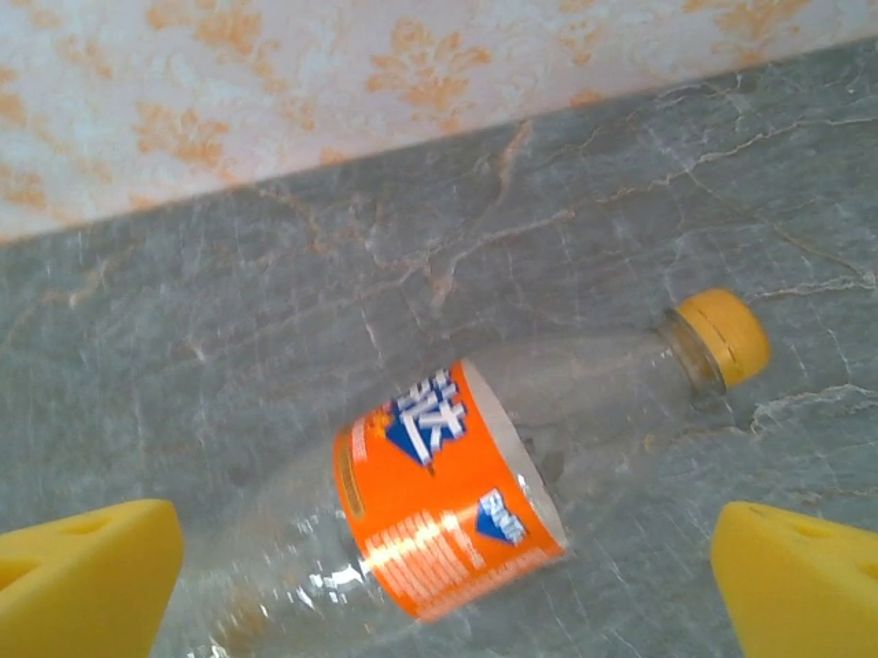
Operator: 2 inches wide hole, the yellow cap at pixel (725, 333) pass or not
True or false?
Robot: True.
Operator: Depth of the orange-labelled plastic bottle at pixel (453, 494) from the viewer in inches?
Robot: 5.8 inches from the camera.
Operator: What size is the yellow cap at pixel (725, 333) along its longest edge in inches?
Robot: close to 1.2 inches
